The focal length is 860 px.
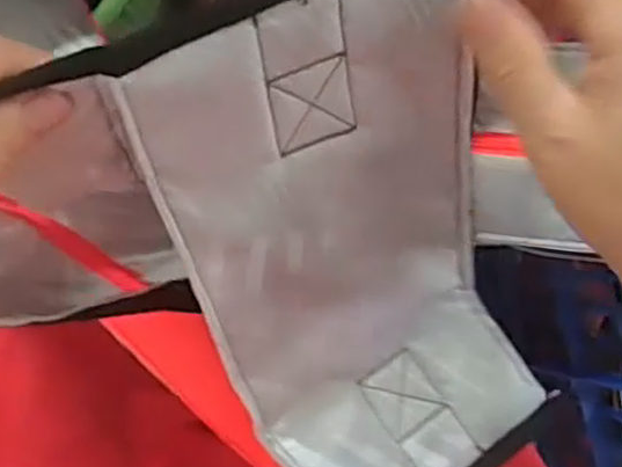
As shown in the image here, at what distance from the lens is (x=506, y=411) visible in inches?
16.79

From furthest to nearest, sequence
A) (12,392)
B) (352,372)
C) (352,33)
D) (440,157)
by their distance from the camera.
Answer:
(12,392)
(352,372)
(440,157)
(352,33)

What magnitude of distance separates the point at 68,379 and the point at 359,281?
1.002 feet

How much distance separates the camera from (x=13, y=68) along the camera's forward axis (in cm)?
27.1

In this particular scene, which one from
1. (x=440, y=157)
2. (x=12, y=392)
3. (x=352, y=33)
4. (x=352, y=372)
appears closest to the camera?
(x=352, y=33)

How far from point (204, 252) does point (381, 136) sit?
0.086 meters

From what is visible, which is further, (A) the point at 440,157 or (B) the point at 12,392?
(B) the point at 12,392

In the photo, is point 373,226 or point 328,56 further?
point 373,226

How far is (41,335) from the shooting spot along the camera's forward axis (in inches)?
24.72

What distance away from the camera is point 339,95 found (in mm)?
333

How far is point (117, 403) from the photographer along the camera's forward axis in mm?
611

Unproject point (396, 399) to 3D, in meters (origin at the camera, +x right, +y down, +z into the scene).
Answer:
(0.043, 0.082, 0.420)

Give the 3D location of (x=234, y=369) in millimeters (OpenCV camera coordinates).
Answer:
(-33, 60, 385)

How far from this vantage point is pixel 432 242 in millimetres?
407

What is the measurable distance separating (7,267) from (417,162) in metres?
0.194

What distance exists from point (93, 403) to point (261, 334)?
0.277 m

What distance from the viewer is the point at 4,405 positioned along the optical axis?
23.64 inches

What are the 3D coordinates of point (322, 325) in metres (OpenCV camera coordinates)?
(0.006, 0.042, 0.394)

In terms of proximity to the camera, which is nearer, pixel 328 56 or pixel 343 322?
pixel 328 56

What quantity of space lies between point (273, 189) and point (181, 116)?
0.053 m

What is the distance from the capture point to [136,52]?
28.8 cm

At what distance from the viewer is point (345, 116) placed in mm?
339

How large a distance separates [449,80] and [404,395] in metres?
0.160
